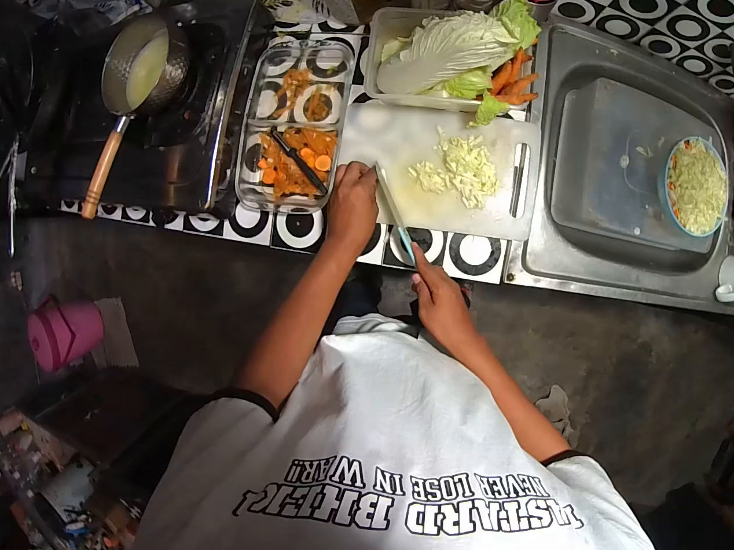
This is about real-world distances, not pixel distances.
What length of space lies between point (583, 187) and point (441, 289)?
11.78 inches

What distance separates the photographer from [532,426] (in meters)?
0.404

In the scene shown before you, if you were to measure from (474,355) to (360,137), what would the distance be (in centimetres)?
38.7

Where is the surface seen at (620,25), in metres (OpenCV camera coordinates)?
(0.441, -0.458, 0.402)

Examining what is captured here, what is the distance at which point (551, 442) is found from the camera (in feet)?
1.261

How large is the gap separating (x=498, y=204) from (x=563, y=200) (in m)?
0.149

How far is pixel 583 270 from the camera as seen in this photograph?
54.3 centimetres

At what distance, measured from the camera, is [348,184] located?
1.614ft

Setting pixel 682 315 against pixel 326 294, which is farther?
pixel 682 315

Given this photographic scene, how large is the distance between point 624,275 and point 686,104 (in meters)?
0.400

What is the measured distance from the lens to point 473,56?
36.6 cm

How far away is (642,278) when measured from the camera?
51.9 centimetres

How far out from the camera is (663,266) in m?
0.570

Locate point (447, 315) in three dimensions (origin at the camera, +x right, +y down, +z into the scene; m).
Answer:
(0.110, 0.057, 0.478)

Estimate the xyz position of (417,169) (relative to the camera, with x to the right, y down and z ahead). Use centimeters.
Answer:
(7.7, -16.6, 54.1)

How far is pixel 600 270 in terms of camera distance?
0.537 m

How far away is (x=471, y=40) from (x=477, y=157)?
0.206 metres

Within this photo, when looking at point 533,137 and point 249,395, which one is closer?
point 249,395

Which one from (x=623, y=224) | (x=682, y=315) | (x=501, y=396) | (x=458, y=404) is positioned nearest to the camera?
(x=458, y=404)

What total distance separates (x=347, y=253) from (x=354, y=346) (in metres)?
0.127

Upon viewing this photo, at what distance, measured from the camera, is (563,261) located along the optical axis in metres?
0.545

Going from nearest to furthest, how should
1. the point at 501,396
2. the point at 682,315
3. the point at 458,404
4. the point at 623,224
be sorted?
the point at 458,404
the point at 501,396
the point at 623,224
the point at 682,315

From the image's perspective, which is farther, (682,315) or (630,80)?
(682,315)
